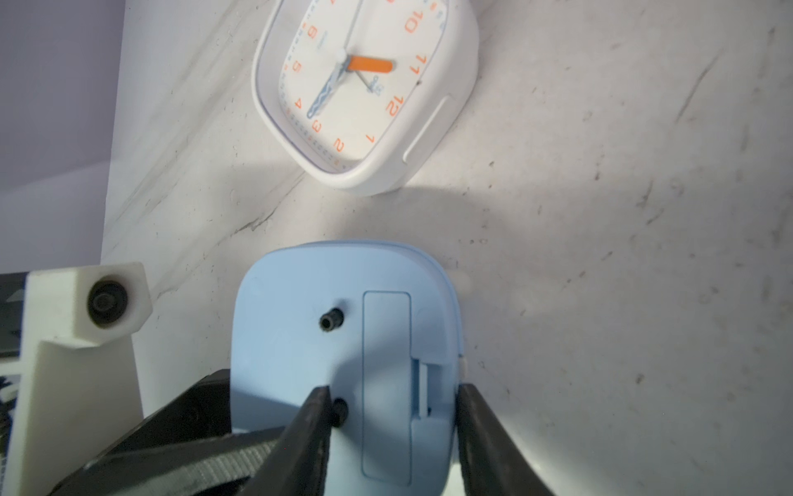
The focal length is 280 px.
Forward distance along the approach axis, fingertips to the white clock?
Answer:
7.5 cm.
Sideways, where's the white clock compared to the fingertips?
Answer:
1.3 cm left.
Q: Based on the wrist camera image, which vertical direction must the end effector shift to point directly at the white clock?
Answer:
Up.
